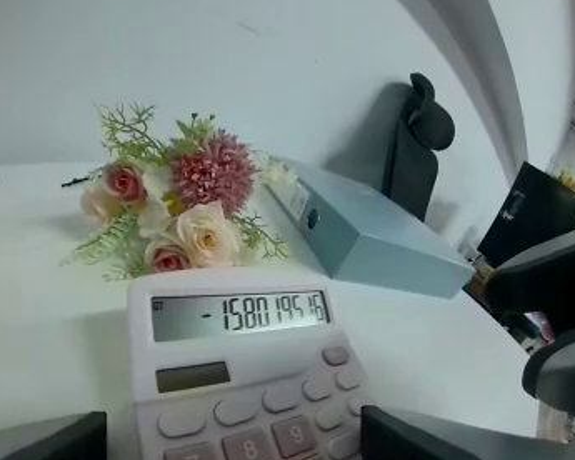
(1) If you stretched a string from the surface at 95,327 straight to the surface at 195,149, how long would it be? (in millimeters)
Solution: about 134 millimeters
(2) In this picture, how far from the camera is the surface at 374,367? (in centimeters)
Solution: about 16.9 centimeters
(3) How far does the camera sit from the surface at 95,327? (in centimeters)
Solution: about 11.0 centimeters
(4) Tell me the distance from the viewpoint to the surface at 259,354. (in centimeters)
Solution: about 10.7 centimeters
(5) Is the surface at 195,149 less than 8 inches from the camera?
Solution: yes
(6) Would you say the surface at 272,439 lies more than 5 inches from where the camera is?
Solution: no
